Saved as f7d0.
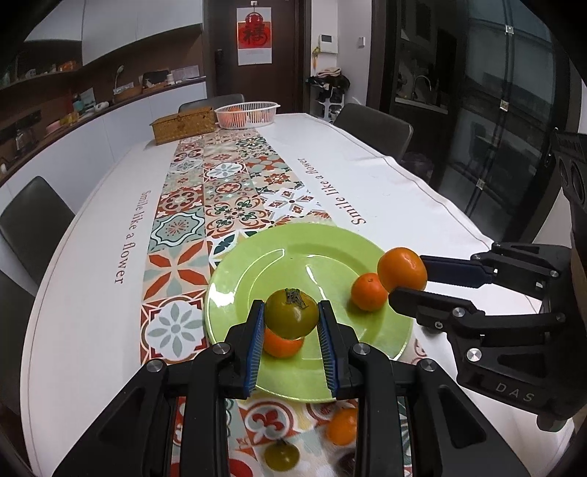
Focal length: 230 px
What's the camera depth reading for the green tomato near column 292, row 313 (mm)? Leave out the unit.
105

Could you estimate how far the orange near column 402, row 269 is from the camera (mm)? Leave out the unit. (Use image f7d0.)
128

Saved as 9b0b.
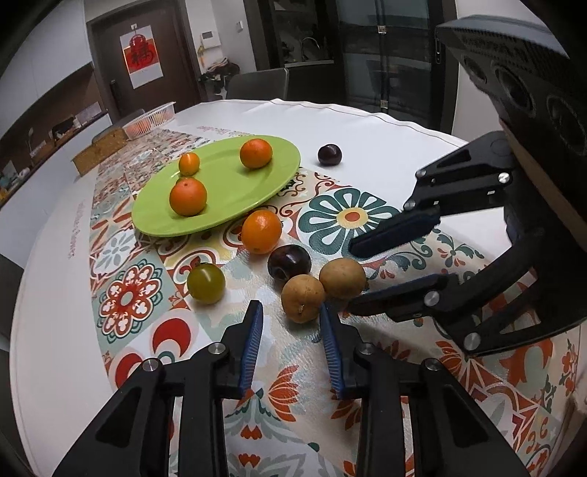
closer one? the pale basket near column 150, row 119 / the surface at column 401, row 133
surface at column 401, row 133

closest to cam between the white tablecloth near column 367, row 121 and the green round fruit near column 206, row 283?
green round fruit

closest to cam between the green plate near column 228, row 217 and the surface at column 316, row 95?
green plate near column 228, row 217

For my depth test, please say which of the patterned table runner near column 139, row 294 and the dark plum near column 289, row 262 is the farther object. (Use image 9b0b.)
patterned table runner

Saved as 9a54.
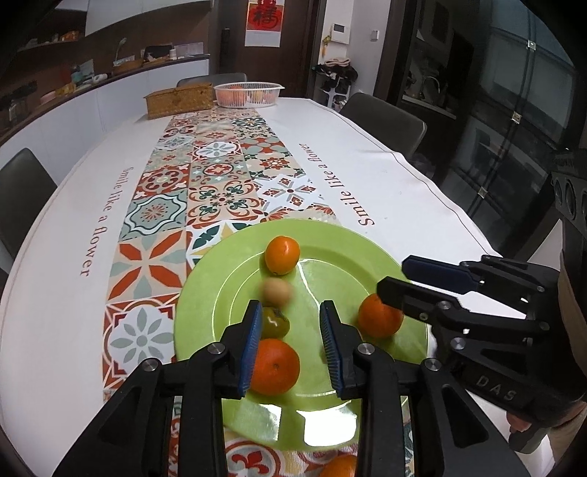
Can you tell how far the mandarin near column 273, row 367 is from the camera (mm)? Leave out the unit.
129

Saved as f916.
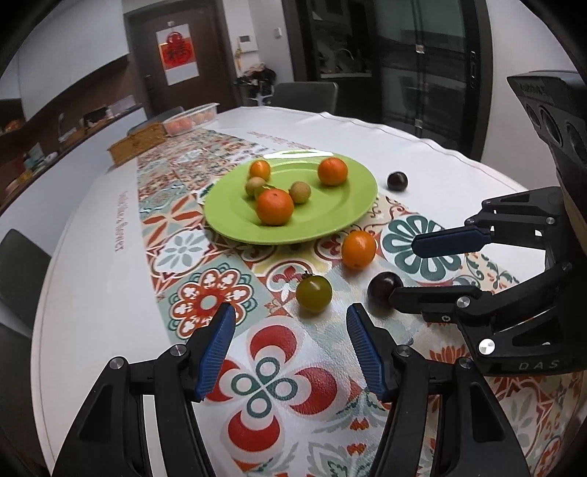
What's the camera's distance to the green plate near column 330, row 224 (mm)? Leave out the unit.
215

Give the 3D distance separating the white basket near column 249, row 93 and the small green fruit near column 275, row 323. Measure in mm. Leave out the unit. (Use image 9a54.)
756

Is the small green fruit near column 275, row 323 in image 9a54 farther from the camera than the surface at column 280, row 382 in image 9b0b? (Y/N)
Y.

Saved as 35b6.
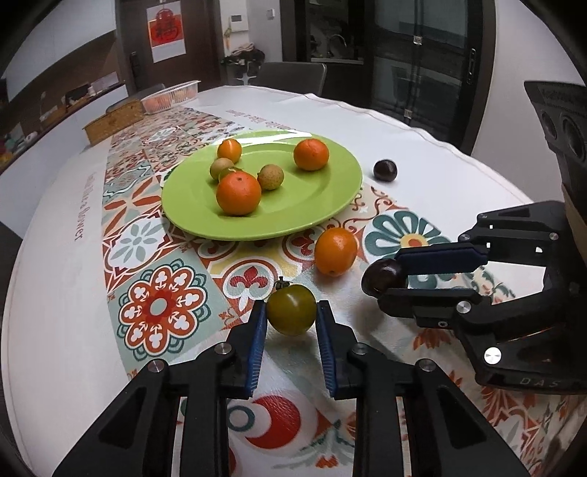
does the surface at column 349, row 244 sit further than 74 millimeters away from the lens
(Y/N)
Y.

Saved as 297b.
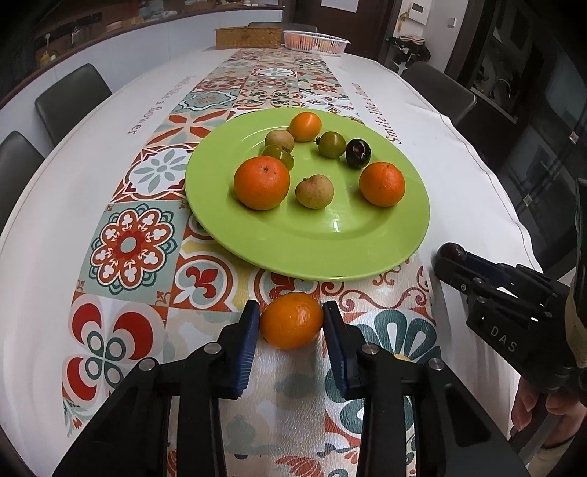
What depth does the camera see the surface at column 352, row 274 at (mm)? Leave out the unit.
132

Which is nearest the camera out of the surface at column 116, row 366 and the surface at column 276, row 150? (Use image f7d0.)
surface at column 116, row 366

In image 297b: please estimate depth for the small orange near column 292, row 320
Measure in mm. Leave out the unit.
108

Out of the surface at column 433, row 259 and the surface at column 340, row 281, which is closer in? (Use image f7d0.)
surface at column 433, row 259

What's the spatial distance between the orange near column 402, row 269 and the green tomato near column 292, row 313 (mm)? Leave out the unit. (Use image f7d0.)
75

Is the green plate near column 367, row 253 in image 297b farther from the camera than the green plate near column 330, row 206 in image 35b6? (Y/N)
N.

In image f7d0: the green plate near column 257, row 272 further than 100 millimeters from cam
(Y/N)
Y.

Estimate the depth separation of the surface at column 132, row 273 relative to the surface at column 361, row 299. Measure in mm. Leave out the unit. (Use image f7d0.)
54

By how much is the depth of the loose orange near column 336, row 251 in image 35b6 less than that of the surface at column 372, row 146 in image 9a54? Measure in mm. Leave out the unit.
368

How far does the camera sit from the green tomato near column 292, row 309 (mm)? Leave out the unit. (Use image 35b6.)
110

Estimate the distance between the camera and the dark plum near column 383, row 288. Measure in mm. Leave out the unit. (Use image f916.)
156

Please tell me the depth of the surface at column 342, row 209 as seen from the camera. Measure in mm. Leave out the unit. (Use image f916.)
236

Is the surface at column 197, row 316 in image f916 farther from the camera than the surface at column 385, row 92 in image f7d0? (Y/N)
N.

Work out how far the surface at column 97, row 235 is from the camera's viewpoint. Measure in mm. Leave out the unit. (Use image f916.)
321

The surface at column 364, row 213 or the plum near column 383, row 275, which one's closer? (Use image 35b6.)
plum near column 383, row 275

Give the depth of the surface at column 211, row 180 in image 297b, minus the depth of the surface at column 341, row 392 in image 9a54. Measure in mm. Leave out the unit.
100

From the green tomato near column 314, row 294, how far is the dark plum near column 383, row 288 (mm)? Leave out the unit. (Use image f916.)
52

